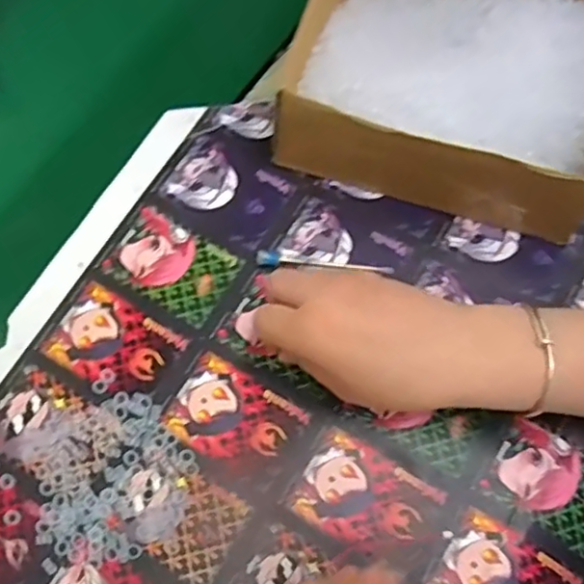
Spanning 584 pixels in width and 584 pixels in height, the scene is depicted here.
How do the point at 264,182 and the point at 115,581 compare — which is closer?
the point at 115,581

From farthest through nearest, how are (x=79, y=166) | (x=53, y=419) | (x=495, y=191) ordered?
(x=79, y=166) → (x=495, y=191) → (x=53, y=419)

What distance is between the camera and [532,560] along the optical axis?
13.93 inches

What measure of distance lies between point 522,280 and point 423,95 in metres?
0.136

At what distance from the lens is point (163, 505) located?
35.9 centimetres

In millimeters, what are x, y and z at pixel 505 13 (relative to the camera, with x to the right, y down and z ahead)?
(141, -183, 459)

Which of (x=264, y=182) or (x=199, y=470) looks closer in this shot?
(x=199, y=470)

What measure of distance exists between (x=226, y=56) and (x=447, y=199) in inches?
14.38

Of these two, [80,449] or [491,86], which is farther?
[491,86]

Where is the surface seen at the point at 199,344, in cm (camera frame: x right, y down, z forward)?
(-6.1, 3.5, 40.2)

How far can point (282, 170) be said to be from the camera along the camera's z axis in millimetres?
455

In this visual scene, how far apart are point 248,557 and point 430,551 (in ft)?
0.343

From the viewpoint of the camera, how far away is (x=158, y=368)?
394 millimetres

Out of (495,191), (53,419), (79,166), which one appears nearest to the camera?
(53,419)

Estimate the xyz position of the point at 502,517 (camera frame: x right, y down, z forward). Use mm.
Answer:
(120, 132, 361)

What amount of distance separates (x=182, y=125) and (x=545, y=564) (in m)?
0.364

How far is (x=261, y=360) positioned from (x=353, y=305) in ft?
0.303

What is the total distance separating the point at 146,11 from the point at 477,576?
624 millimetres

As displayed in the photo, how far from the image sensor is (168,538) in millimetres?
352

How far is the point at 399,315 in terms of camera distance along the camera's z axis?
32.9 centimetres

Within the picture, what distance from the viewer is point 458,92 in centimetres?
42.9

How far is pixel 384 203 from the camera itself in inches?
17.75

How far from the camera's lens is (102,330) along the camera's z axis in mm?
402
